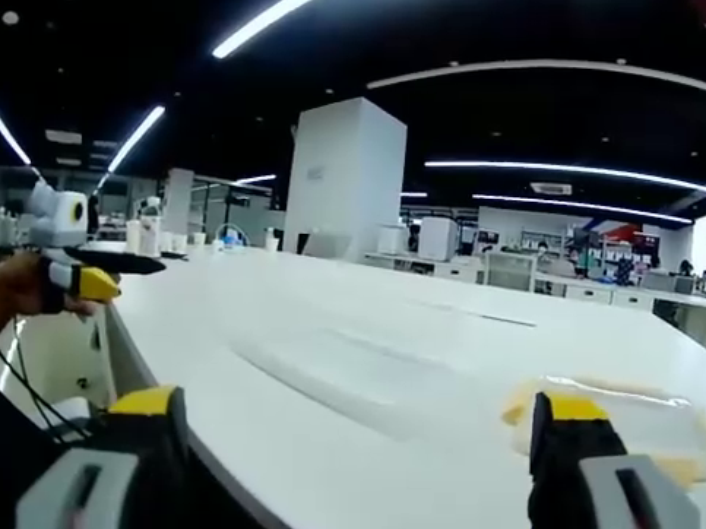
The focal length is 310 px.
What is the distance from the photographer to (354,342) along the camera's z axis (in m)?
0.388

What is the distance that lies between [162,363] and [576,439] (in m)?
0.307

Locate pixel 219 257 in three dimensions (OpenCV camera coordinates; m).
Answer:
(-0.536, -0.026, 1.166)

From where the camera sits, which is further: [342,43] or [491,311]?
[342,43]

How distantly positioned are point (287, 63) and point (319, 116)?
0.934 m

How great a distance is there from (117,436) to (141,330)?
304mm

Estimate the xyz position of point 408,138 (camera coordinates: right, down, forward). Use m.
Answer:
(0.886, -2.017, 4.588)

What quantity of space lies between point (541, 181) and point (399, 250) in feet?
12.175

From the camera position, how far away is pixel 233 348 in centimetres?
31.4

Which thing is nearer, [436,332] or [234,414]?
[234,414]

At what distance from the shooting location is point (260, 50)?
2604 mm

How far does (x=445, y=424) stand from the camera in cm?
20.7

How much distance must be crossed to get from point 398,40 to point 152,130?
466.3cm

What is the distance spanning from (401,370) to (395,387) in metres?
0.045

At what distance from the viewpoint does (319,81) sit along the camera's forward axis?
126.38 inches

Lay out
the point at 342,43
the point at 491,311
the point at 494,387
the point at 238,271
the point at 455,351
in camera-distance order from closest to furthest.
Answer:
the point at 494,387 < the point at 455,351 < the point at 491,311 < the point at 238,271 < the point at 342,43

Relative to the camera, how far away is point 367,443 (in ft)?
0.592

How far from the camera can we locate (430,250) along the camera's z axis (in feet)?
9.230

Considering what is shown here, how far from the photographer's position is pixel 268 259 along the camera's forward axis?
1.337 metres

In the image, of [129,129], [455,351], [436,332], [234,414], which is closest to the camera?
[234,414]

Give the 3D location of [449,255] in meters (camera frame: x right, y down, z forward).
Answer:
(0.896, -0.087, 2.778)

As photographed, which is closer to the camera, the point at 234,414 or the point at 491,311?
the point at 234,414

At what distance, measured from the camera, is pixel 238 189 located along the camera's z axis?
5.203 metres
